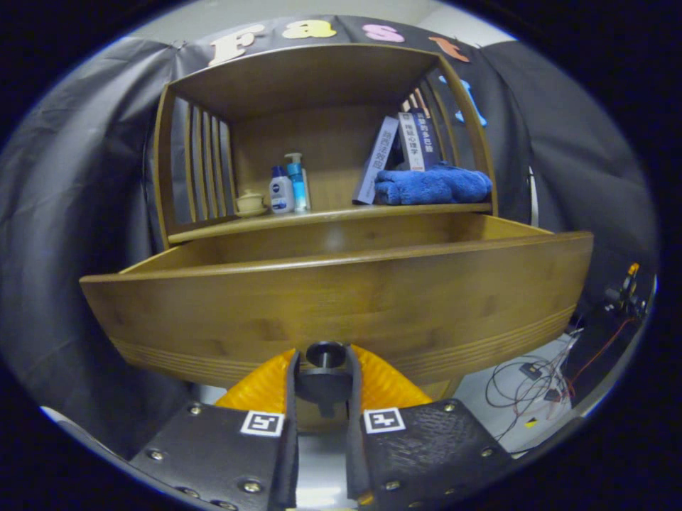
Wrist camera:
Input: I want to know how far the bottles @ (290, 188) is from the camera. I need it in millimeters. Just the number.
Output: 530
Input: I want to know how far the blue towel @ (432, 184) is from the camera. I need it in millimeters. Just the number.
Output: 291
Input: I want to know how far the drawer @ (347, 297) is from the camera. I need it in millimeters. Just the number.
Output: 135
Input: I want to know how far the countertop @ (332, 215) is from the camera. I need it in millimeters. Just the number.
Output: 290
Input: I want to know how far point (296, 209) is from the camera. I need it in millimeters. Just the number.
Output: 555
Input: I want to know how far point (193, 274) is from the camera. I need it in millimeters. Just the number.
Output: 128
